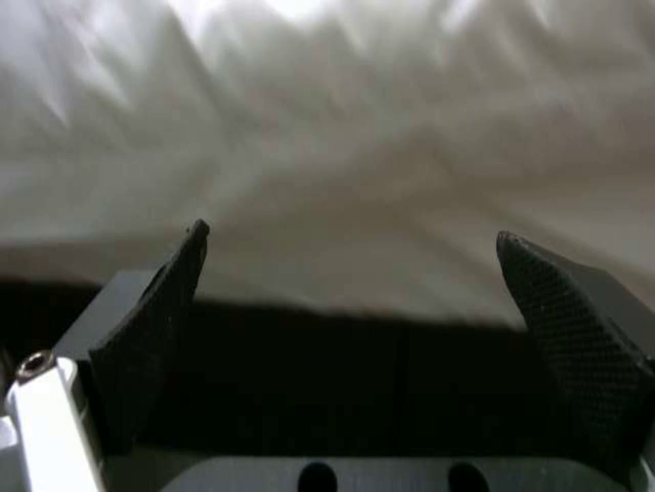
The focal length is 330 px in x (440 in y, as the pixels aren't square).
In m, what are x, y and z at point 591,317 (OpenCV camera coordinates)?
(0.064, 0.013, 0.079)

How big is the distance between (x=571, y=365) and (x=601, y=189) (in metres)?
0.096

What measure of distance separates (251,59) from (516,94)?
0.112 metres

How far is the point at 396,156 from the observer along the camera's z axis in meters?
0.139

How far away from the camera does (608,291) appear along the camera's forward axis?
8.5cm

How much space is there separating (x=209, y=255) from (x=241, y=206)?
0.087 ft

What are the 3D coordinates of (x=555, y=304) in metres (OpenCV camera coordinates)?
(0.064, 0.012, 0.092)

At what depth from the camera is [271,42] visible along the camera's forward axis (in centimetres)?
13.9

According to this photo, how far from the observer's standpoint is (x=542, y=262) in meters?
0.097

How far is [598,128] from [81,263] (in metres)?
0.238

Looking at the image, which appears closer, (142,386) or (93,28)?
(142,386)

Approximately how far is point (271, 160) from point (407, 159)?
0.057 metres

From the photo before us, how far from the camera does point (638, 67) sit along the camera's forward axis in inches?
5.60

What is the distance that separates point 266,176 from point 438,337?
11.7 centimetres

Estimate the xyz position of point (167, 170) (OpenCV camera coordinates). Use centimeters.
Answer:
(-6.8, -2.4, 14.0)

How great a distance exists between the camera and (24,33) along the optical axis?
0.448ft

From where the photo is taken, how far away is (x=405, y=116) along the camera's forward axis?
138 mm

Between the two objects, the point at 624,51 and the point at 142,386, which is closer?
the point at 142,386

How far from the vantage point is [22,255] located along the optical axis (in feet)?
0.509

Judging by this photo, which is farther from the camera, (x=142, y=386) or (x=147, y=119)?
(x=147, y=119)

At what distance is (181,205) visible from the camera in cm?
14.5
